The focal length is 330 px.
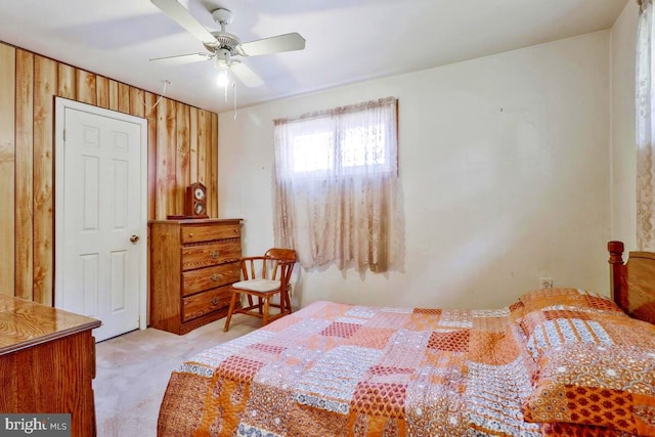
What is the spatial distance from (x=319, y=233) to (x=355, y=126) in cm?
113

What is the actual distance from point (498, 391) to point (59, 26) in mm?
3258

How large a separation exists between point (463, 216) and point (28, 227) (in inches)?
139

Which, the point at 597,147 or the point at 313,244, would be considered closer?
the point at 597,147

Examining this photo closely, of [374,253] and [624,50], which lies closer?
[624,50]

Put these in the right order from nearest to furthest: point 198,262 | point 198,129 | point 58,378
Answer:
point 58,378
point 198,262
point 198,129

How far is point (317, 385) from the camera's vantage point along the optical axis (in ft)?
4.10

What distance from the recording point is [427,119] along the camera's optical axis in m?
2.94

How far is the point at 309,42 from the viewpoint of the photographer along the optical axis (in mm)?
2445

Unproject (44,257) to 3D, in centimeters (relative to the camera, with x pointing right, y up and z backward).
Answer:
(-231, -32, -265)

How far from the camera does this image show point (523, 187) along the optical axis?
2600mm

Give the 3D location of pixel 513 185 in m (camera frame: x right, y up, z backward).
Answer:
(1.50, 0.26, -2.63)

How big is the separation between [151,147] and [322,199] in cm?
189

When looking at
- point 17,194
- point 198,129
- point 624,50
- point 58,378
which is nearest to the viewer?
point 58,378

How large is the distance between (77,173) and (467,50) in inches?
136

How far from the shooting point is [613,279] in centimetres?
178

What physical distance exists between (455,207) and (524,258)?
2.17 ft

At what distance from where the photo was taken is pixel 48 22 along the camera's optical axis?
216cm

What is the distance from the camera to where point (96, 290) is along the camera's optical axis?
118 inches

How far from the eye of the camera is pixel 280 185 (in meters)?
3.57

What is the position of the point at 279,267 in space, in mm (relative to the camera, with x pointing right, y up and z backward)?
(-525, -542, -3590)

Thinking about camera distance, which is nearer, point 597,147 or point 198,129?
point 597,147

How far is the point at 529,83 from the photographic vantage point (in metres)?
2.58
